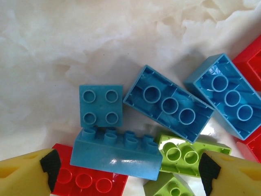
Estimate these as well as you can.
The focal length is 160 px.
What's the planar correction from the current tool axis to the small square blue brick at (101, 107)? -> left by 2.1 centimetres, up by 1.5 centimetres
Exercise: find the lateral displacement from the fingertips to the red brick at (87, 179). -> left by 3.2 centimetres
Would the hand remain short of the small square blue brick at (101, 107) following a 7.8 centimetres forward move along its axis? Write 1 for yes and 0 for no. -> 0
What's the depth of the red brick at (87, 179) in this frame? -> about 12.6 centimetres
